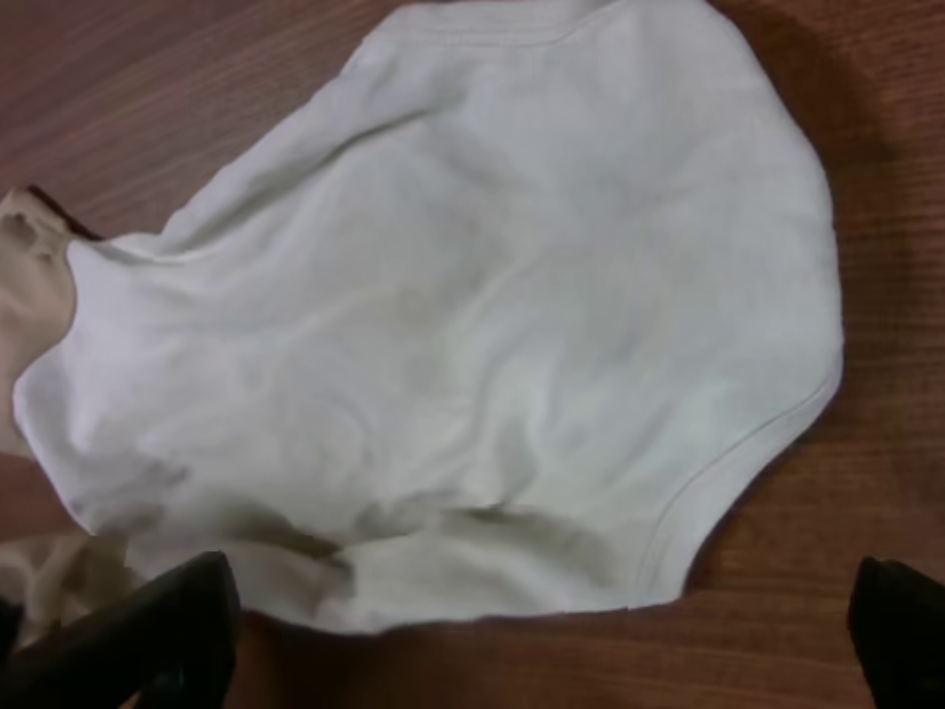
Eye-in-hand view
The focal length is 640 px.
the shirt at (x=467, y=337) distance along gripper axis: 0.123 m
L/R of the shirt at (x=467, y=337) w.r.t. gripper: left
